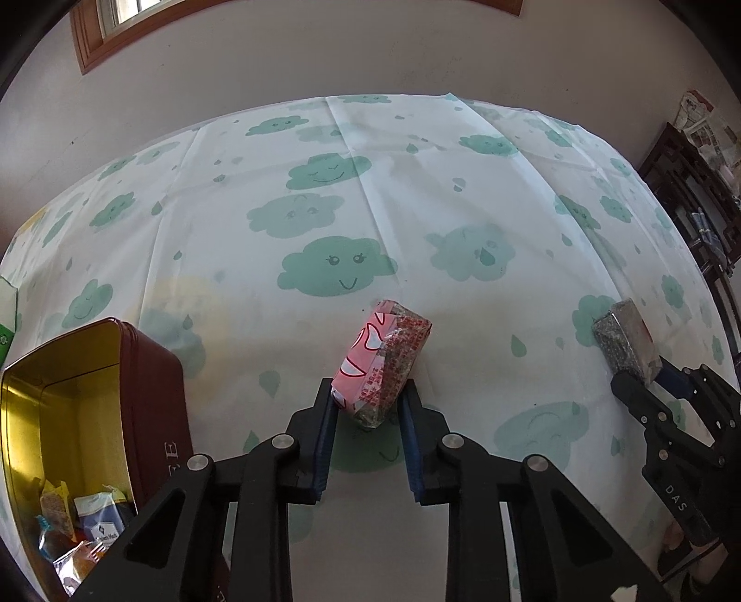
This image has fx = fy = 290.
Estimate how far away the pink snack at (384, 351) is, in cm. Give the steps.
Real span ≈ 4.7 cm
Opposite edges: (350, 413), (409, 310)
Apparent span = √((409 - 350)² + (413 - 310)²) = 119 px
Distance = focal length × real span / apparent span = 290 × 4.7 / 119 = 11.5 cm
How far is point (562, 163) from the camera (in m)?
0.255
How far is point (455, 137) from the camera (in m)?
0.249
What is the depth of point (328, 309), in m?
0.152
